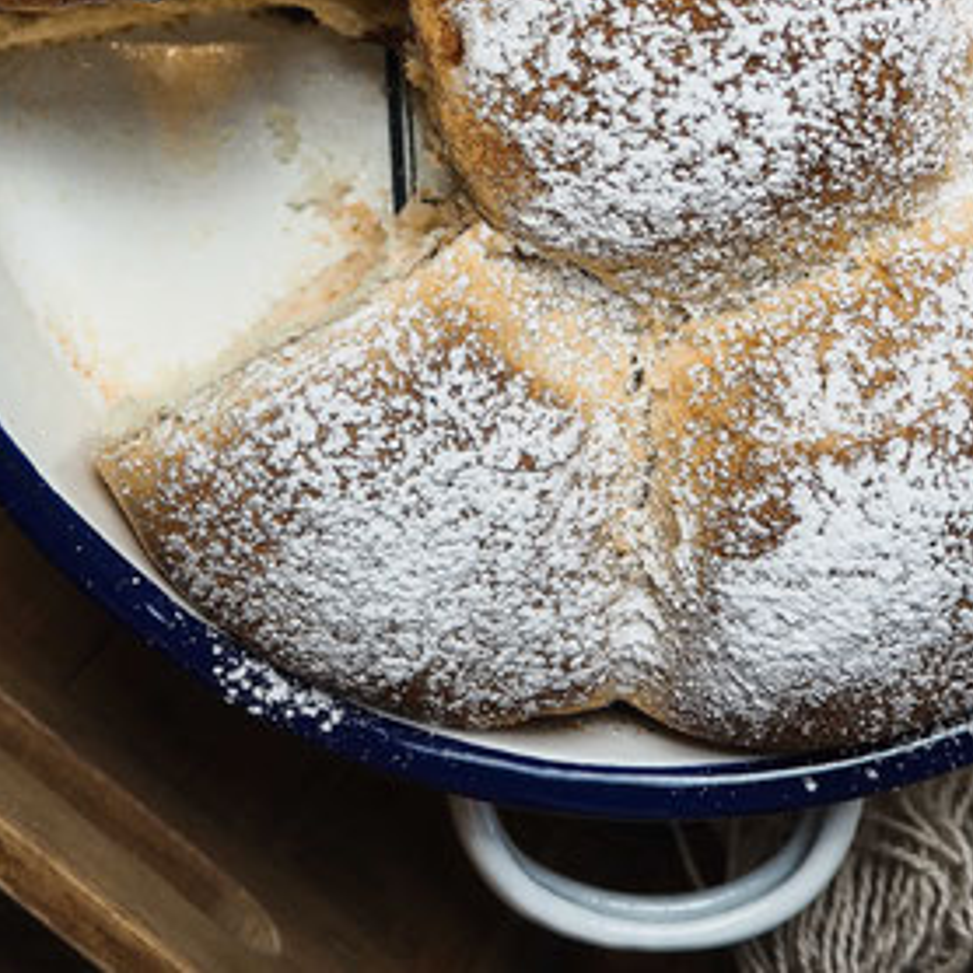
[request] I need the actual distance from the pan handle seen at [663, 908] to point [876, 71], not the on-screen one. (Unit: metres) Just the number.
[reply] 0.146
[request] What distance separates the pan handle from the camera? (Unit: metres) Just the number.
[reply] 0.441
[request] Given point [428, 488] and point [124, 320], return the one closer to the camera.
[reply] point [428, 488]
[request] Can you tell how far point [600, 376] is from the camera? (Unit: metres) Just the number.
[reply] 0.415
